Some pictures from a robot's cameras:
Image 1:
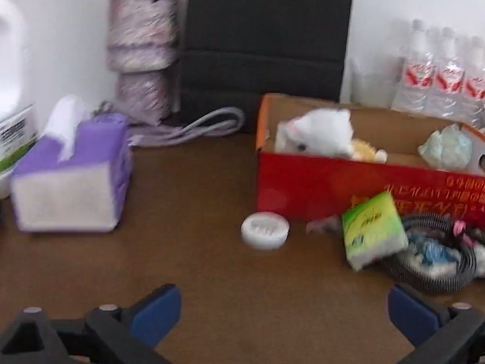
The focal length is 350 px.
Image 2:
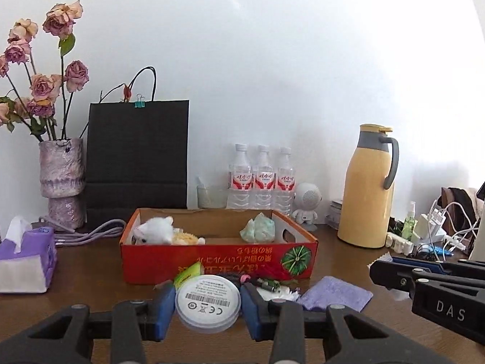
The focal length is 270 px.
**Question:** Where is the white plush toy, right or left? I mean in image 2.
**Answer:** left

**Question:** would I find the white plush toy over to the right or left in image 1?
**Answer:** right

